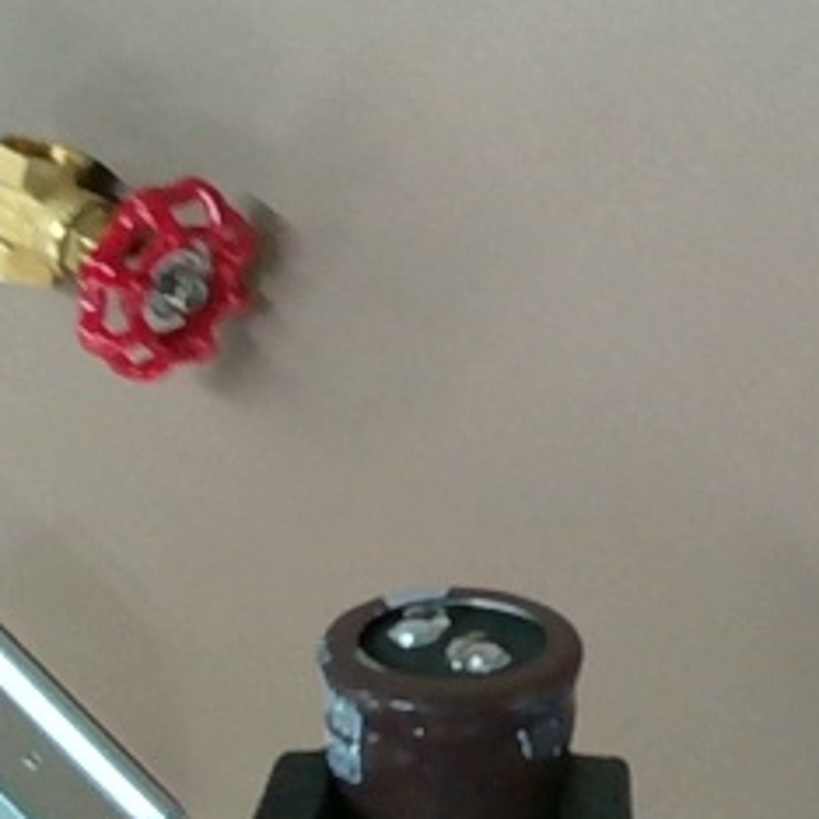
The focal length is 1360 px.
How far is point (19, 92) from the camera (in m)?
0.364
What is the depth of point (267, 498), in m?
0.368
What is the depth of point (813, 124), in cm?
31.4
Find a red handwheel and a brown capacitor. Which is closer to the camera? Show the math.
Red handwheel: pixel (166, 267), depth ≈ 32.4 cm
Brown capacitor: pixel (446, 684), depth ≈ 14.7 cm
Comparison: 14.7 < 32.4
Closer to the camera: brown capacitor
